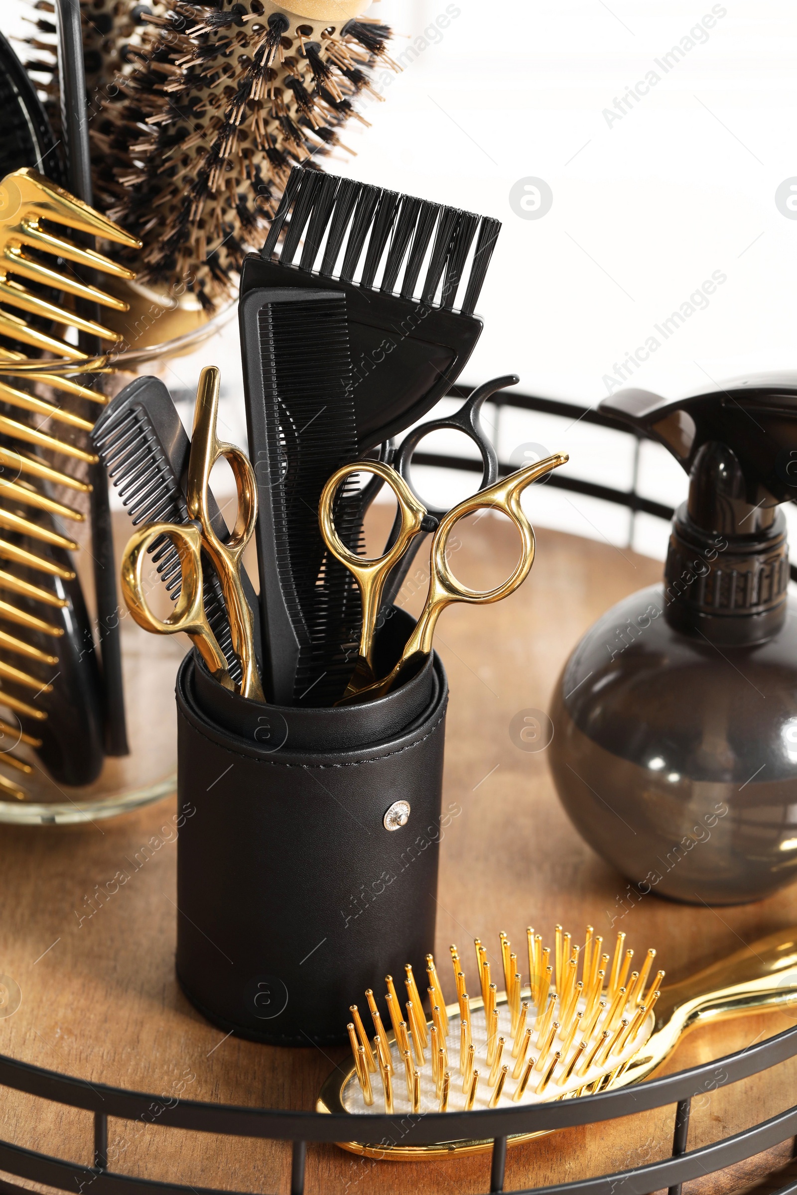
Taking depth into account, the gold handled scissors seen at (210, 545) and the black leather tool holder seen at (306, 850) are 8.6 centimeters apart.
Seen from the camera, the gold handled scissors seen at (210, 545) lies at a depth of 51.2 centimeters.
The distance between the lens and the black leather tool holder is 51.1 centimeters.
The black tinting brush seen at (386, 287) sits 51.6 centimeters from the camera.
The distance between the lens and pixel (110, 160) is 57.9 centimeters.
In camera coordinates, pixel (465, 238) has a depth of 51.4 centimeters.
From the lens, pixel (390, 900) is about 52.6 centimeters away.
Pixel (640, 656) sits 57.6 centimeters from the camera.
